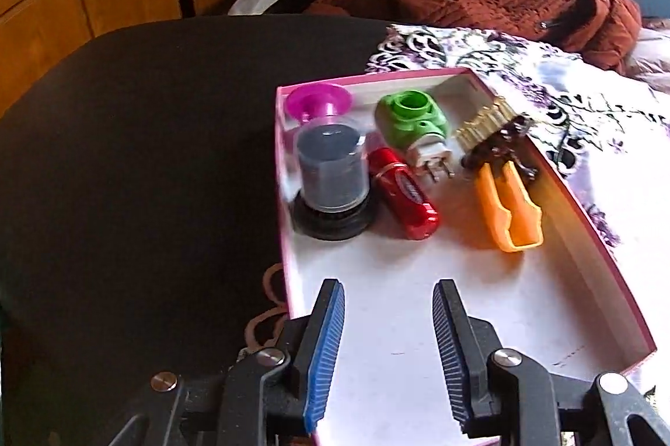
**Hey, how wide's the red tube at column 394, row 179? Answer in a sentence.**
The width across the red tube at column 394, row 179 works out to 2.4 cm.

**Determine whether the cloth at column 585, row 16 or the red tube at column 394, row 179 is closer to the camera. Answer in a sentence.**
Between the cloth at column 585, row 16 and the red tube at column 394, row 179, the one closer to the camera is the red tube.

